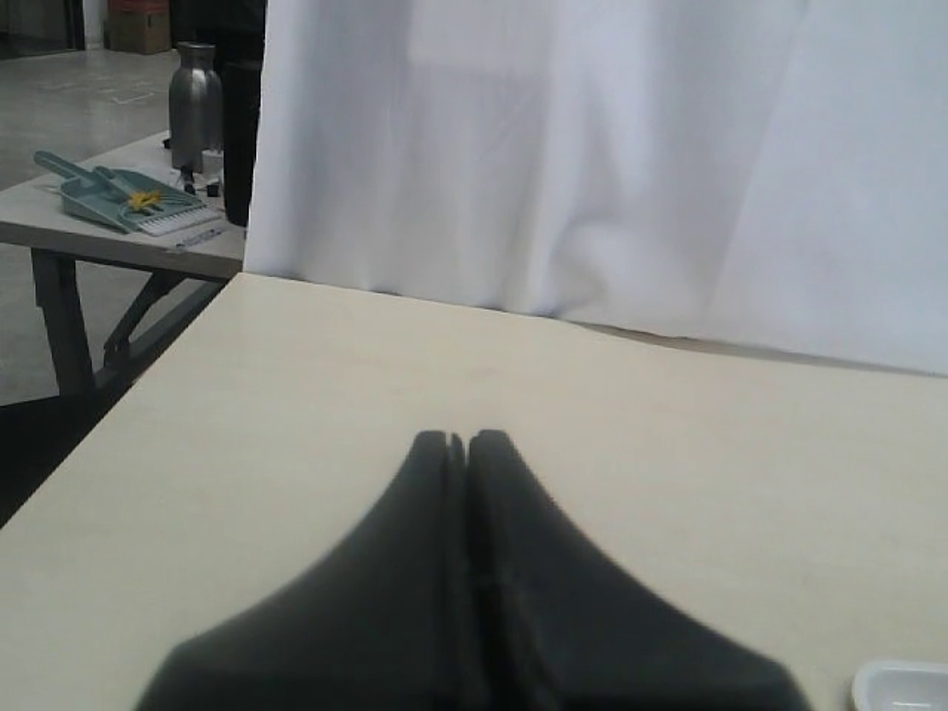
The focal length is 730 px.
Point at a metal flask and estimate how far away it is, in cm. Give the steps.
Location: (196, 95)
Opposite edges: (195, 43), (195, 171)
Size in pixels = 171 − 43 = 128 px
True size ≈ 15.1 cm
Depth = focal length × true size ÷ size in pixels = 730 × 15.1 ÷ 128 = 86.1 cm
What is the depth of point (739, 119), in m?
0.586
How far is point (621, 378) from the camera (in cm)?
58.4
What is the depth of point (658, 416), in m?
0.538
